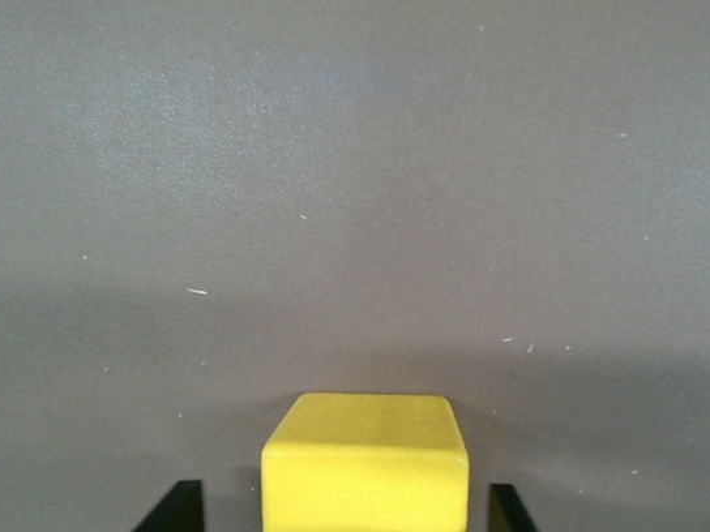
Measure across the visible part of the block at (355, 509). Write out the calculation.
Real size ≈ 4.5 cm
Edge pixels: (262, 509), (466, 509)
Size in the image = 466 - 262 = 204 px
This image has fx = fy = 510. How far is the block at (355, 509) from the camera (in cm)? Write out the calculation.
Distance = focal length * real size / size in the image = 510 * 4.5 / 204 = 11.2 cm
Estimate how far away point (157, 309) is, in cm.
16.7
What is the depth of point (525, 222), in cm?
15.7
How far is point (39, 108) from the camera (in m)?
0.163
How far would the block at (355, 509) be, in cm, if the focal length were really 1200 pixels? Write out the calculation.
Distance = focal length * real size / size in the image = 1200 * 4.5 / 204 = 26.5 cm
